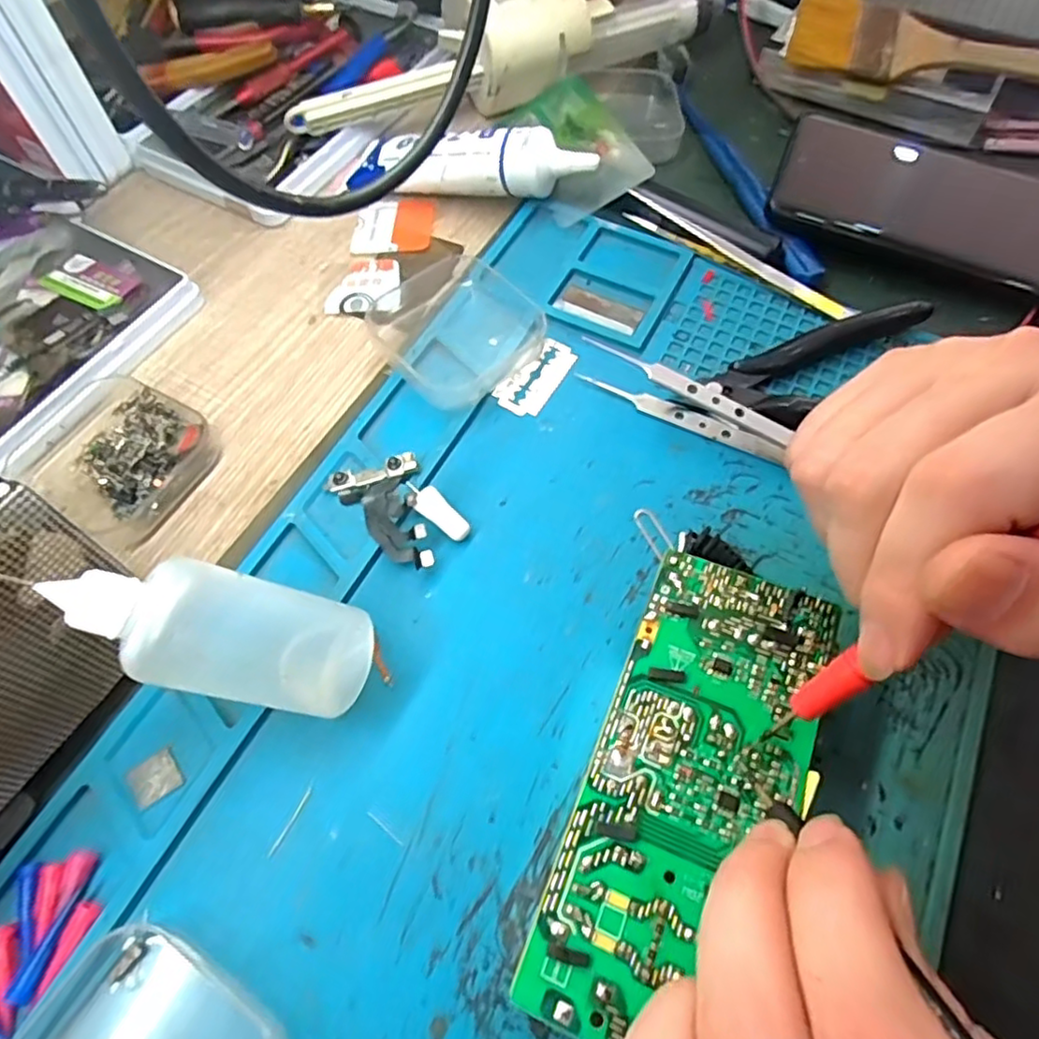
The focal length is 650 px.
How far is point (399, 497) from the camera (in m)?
0.240
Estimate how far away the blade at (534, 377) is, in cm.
28.0
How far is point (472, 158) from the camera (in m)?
0.312
